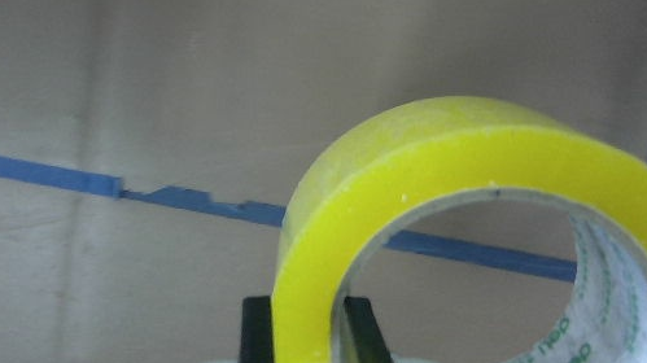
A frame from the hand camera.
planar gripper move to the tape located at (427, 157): Right: 1.0 inches, up: 2.1 inches.
